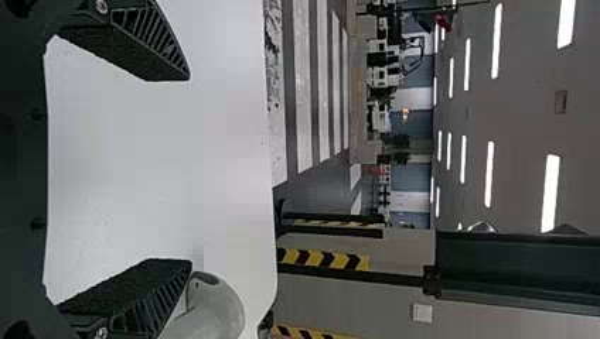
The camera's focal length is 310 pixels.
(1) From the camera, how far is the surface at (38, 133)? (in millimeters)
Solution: approx. 93 millimeters
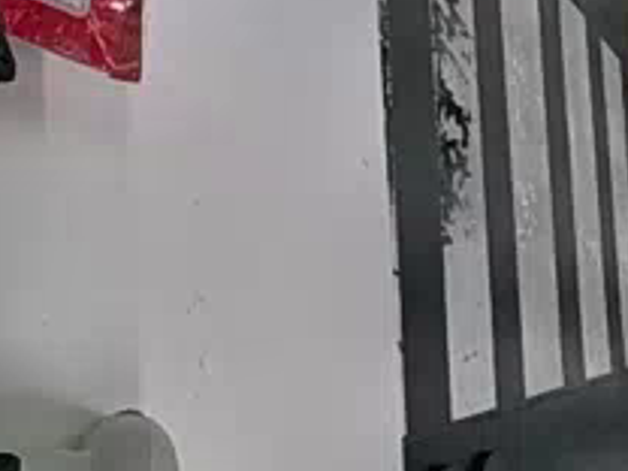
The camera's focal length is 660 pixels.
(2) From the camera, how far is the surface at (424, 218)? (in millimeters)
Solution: approx. 2273 millimeters
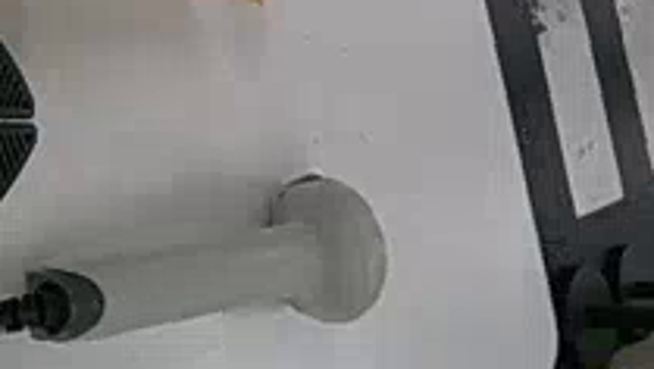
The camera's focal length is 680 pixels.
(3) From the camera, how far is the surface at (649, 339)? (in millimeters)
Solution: approx. 2476 millimeters
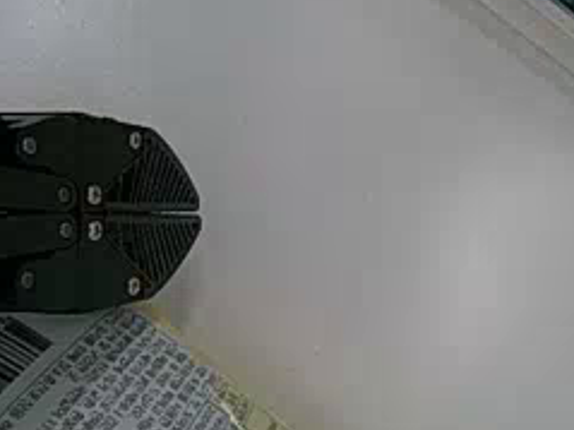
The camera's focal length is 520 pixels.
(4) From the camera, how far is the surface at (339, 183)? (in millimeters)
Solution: approx. 261 millimeters
